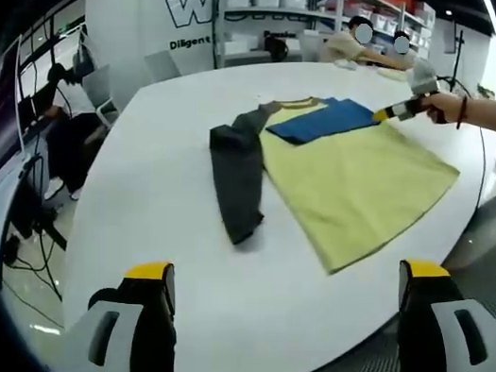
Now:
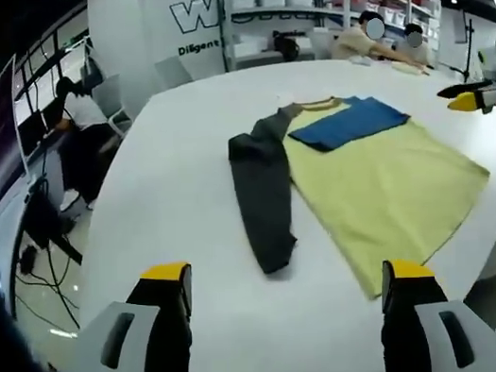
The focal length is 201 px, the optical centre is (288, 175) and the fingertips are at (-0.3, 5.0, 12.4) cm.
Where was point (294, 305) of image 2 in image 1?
[258, 274]
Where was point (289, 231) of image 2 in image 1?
[257, 209]
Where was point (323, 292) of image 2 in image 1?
[285, 264]
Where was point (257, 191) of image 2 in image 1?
[232, 176]
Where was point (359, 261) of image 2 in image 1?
[320, 239]
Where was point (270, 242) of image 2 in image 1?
[240, 219]
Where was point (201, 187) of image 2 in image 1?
[183, 172]
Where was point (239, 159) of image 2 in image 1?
[219, 148]
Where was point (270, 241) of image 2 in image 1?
[240, 218]
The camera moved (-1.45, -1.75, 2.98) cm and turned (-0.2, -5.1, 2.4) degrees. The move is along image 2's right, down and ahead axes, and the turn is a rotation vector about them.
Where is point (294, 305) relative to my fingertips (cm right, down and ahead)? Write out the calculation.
Same point in image 1: (258, 274)
Lens distortion: too large to triangulate
Depth ≈ 15.3 cm
Right of the camera ≈ 0.6 cm
Down from the camera ≈ 11.7 cm
Offset = (right, down, depth) - fingertips = (0.6, 11.7, 15.3) - (-0.3, 5.0, 12.4) = (0.9, 6.7, 2.9) cm
Would closing now pinch that exact spot? no
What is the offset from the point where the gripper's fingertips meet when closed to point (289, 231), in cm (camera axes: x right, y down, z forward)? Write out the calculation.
Same point in image 1: (257, 209)
Lens distortion: small
With the camera's turn undone = (257, 209) rotated by (0.2, 5.1, -2.4) degrees = (277, 209)
Disparity in y = 209 - 231 = -22 px
Pixels from centre = 209 - 175 = 34 px
Depth = (focal length · move down - pixels from centre · move ahead) / disparity = (201 · (-1.75) - 34 · 2.98) / (-22) = (-351.75 - 101.32) / (-22) = -453.07 / (-22) = 20.6 cm
Right of the camera ≈ 0.2 cm
Down from the camera ≈ 5.9 cm
Offset = (right, down, depth) - fingertips = (0.2, 5.9, 20.6) - (-0.3, 5.0, 12.4) = (0.5, 0.9, 8.2) cm
Would closing now pinch that exact spot? no
